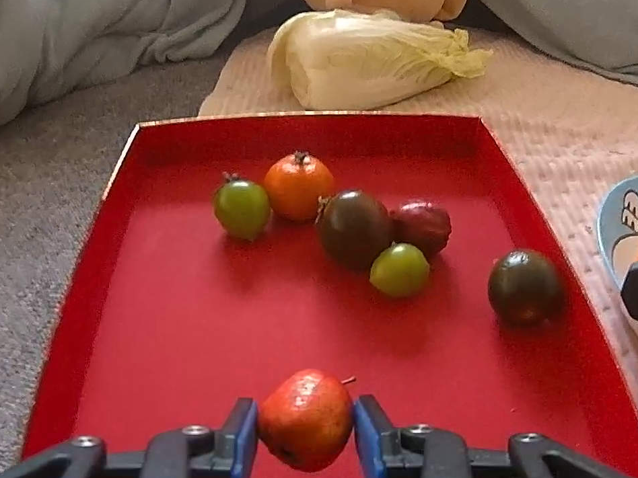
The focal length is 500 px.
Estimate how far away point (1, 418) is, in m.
0.209
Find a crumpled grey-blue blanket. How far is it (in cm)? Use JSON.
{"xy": [40, 29], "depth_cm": 38.2}
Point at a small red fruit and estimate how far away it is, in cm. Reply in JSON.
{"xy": [305, 420], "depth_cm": 13.9}
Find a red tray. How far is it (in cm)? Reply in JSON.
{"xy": [80, 304], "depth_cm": 22.2}
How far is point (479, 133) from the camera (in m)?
0.320
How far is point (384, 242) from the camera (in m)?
0.249
